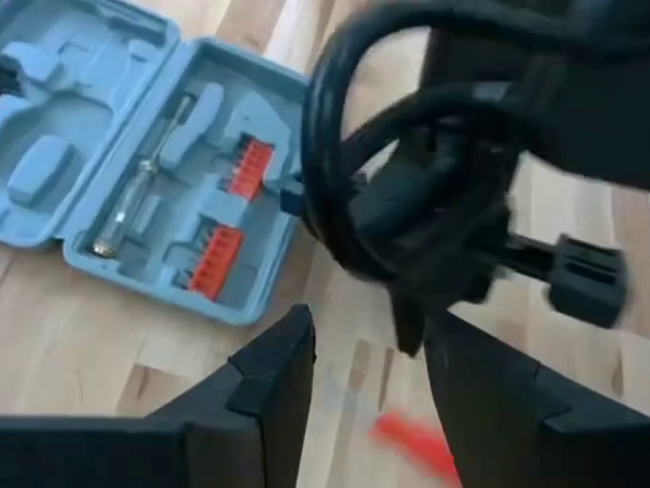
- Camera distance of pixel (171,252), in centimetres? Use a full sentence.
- The z-distance from the camera to pixel (171,252) is 27.4 cm.
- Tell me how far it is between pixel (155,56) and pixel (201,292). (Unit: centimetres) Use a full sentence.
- The actual distance between pixel (155,56) and pixel (201,292) is close to 19.7 cm.
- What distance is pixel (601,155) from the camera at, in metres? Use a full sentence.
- Pixel (601,155) lies at roughly 0.138 m from the camera.
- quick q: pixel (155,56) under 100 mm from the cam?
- no
